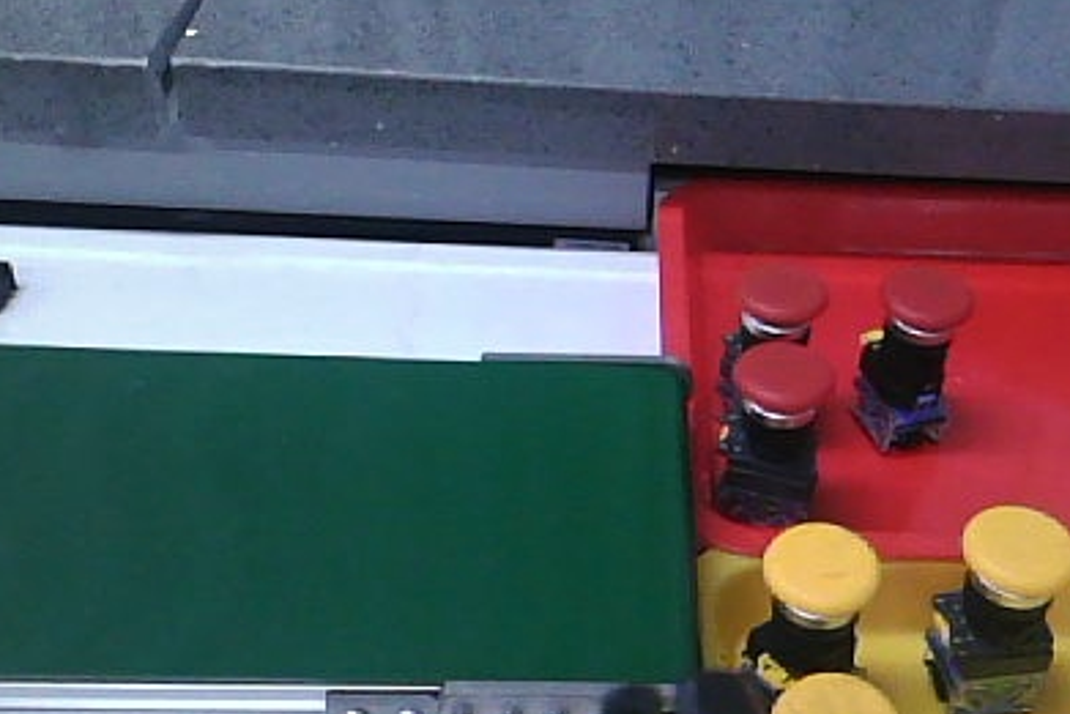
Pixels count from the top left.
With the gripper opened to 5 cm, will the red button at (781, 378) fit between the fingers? yes
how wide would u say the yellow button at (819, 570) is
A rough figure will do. 4 cm
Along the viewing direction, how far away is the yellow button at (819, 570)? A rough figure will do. 43 cm
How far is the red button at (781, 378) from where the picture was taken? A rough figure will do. 50 cm
